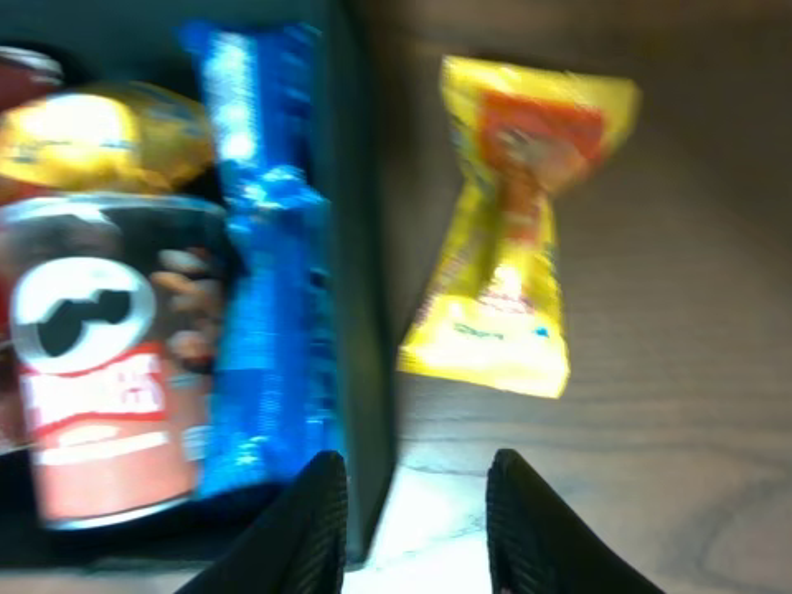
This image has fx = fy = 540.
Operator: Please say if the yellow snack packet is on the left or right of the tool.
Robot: Right
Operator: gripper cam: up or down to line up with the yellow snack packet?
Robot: Up
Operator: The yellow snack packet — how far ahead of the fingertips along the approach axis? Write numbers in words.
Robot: One hundred twelve millimetres
